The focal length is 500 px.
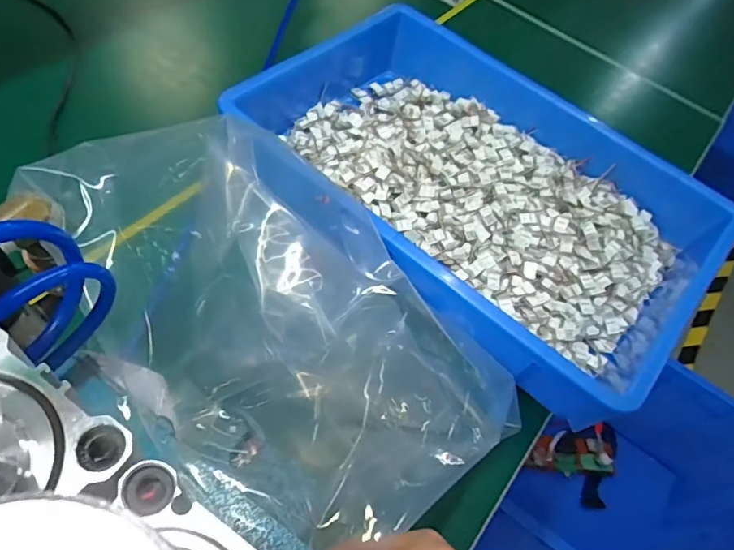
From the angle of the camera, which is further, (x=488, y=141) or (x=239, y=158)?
(x=488, y=141)

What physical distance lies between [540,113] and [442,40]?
5.46 inches

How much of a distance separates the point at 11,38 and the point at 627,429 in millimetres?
1220

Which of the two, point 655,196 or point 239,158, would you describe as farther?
point 655,196

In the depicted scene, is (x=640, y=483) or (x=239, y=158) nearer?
(x=239, y=158)

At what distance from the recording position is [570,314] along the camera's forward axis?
1.579 ft

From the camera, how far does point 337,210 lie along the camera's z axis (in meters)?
0.43

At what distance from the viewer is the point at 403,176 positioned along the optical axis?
0.52 metres

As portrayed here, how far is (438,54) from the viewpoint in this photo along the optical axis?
62.0 cm

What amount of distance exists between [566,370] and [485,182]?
0.23 meters

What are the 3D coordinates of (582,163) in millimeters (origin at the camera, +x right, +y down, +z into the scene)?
(223, -114, 561)

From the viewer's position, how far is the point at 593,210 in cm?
53.7

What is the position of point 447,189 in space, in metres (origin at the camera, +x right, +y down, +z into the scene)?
(0.080, -0.084, 0.528)

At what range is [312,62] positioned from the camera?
569mm

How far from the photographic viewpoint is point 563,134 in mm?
575

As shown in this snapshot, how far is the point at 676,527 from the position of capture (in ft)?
3.36

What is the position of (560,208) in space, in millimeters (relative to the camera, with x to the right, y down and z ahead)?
(194, -64, 536)

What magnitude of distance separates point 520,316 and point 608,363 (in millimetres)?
92

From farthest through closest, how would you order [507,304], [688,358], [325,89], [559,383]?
[688,358], [325,89], [507,304], [559,383]

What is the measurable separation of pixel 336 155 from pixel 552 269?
24.6 centimetres

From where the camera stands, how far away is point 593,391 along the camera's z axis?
0.37 m

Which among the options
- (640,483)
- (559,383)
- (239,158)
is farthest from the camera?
(640,483)

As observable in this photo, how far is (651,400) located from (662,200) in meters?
0.54
